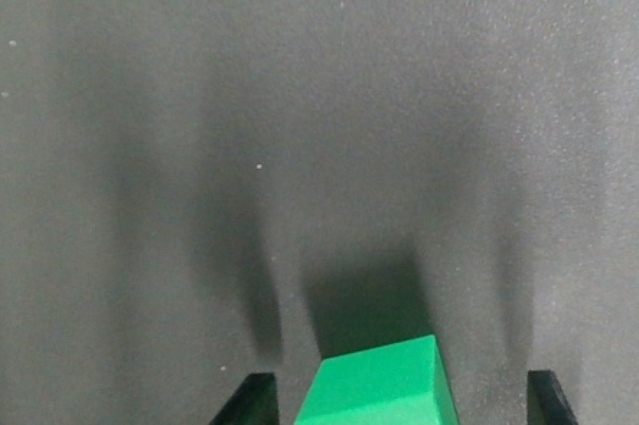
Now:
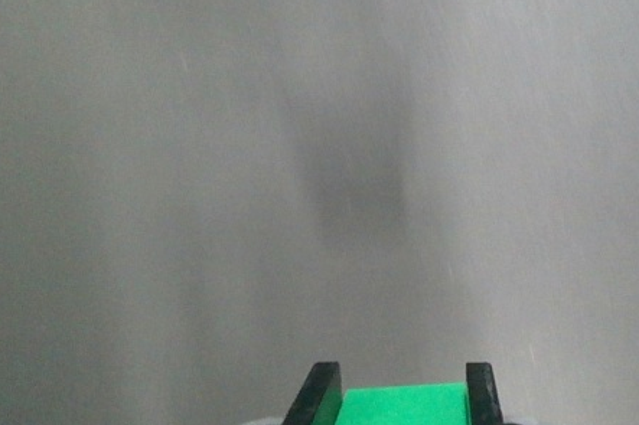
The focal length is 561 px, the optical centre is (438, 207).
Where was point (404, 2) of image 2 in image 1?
[536, 348]
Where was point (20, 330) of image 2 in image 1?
out of view
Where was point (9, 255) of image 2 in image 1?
out of view
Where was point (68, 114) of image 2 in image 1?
out of view
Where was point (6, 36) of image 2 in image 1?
out of view
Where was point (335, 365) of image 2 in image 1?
on the gripper
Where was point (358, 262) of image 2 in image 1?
out of view
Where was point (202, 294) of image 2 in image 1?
out of view
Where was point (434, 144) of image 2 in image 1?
out of view
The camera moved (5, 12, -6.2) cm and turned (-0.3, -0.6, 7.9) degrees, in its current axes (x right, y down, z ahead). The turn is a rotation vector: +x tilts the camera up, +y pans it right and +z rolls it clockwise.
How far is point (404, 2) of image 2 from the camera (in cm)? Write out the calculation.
In image 1: (536, 348)
Lens distortion: small
With the camera's turn undone = (536, 348) rotated by (0.3, 0.6, -7.9) degrees = (560, 330)
Parallax in y = 330 - 2 = 328 px
Pixels from centre = 330 - 207 = 123 px
Depth = (focal length · move down - pixels from centre · move ahead) / parallax = (561 · 12 - 123 · (-6.2)) / 328 = (6732 - (-762.6)) / 328 = 7494.6 / 328 = 22.8 cm
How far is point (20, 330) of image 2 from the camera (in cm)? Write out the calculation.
In image 1: out of view, so can't triangulate
Depth by eye ≈ 24.7 cm
